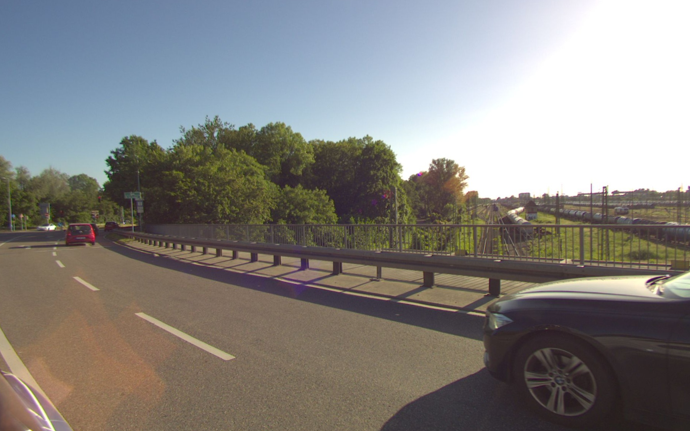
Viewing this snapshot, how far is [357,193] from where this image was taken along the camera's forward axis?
6516 centimetres

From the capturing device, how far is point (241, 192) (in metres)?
41.3

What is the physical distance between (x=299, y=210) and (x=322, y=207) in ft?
13.8

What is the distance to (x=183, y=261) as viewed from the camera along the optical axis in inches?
529

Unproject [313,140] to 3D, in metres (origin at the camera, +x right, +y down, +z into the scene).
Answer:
(-5.85, -13.72, 71.82)

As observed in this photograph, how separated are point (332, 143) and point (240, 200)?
33304mm

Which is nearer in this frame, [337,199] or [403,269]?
[403,269]

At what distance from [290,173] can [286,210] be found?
2114 centimetres

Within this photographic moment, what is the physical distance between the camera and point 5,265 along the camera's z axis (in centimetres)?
1293

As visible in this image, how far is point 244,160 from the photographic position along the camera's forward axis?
152 feet

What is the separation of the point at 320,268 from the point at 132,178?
45070mm

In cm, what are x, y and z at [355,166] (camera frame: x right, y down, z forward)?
(201, -883, 7060)

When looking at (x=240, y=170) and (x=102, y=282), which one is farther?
(x=240, y=170)

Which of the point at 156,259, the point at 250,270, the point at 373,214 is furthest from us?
the point at 373,214

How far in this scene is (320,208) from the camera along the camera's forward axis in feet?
157

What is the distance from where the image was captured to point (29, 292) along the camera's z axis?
7.64m

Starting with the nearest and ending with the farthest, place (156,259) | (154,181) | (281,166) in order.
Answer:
(156,259)
(154,181)
(281,166)

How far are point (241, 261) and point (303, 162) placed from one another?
4811 cm

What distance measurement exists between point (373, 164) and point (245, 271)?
2188 inches

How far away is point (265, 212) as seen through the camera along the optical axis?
138ft

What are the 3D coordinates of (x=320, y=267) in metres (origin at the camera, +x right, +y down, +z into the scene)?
(-0.65, 1.33, 10.05)

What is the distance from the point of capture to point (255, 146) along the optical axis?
73869mm
